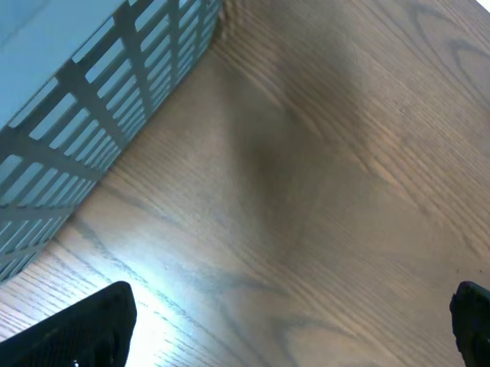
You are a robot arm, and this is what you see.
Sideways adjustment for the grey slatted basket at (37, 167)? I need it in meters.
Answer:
left: 0.141 meters
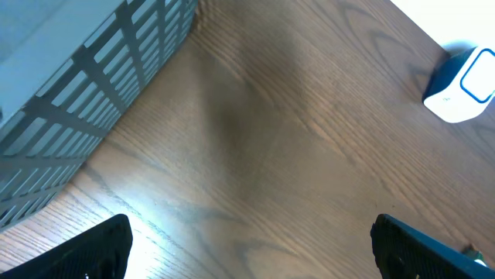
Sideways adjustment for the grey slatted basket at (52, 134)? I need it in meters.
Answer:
left: 0.143 meters
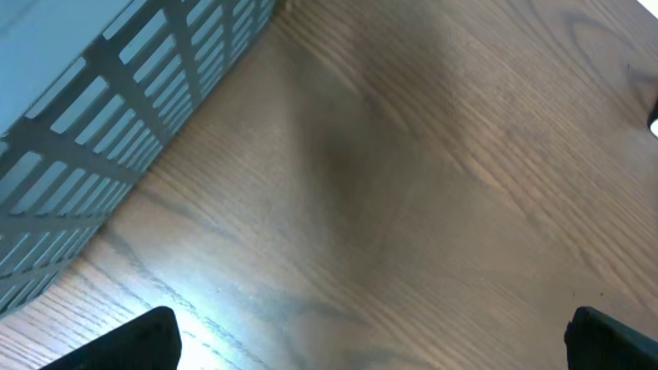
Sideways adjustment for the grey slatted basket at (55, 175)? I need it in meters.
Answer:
left: 0.143 meters
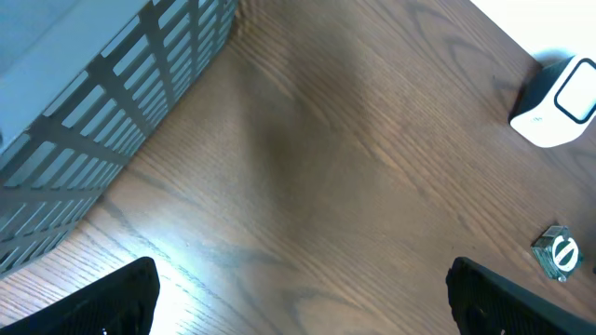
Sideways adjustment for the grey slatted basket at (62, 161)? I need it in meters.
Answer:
left: 0.145 meters
